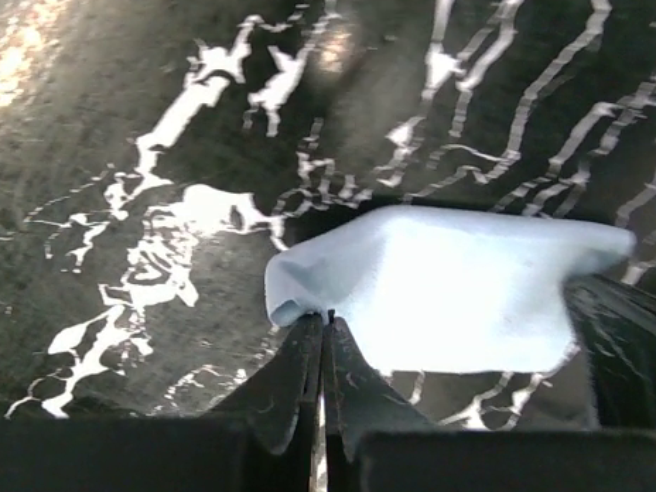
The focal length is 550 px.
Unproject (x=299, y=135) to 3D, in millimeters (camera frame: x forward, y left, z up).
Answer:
(150, 8, 30)

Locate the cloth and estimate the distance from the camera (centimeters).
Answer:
[453, 286], 17.9 centimeters

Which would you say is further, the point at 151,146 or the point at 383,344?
the point at 383,344

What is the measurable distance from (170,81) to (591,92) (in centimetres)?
11.5

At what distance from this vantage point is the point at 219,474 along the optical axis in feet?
0.105

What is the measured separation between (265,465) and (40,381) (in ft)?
0.553

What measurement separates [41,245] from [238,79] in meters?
0.074

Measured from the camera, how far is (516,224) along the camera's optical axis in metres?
0.172

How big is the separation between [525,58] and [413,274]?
0.070 metres

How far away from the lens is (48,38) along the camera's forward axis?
0.129m

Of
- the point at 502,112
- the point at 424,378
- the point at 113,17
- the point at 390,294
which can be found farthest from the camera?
the point at 424,378

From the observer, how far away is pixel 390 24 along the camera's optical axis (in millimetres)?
138

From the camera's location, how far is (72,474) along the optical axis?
32 millimetres

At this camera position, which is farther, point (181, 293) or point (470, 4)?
point (181, 293)

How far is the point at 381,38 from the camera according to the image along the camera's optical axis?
0.458ft

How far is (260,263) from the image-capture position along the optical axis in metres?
0.169

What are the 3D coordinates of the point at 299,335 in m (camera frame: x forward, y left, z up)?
(0.125, 0.007, -0.020)

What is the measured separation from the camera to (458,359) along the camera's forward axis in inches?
7.78
